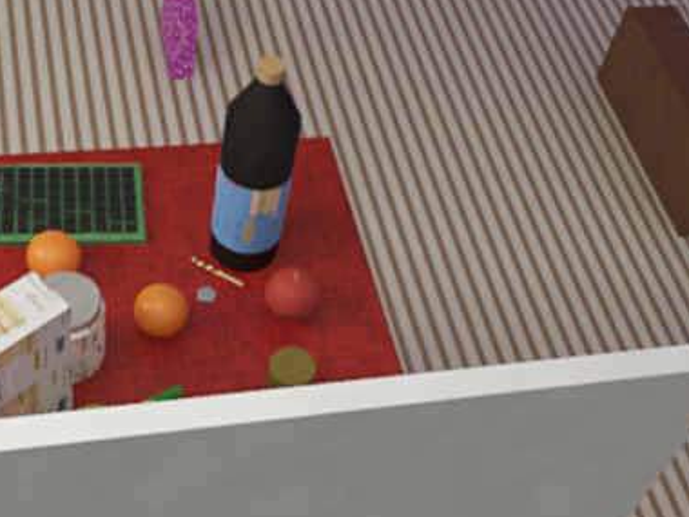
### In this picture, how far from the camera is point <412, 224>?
2.73 metres.

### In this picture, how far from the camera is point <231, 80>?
2.93 metres.

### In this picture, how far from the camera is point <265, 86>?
1.29 metres.

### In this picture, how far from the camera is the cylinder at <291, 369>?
1.35 metres.

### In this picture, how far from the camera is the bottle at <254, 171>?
1.35 metres.

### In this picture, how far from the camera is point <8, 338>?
1.12 metres.

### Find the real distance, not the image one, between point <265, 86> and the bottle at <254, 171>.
0.11 metres.

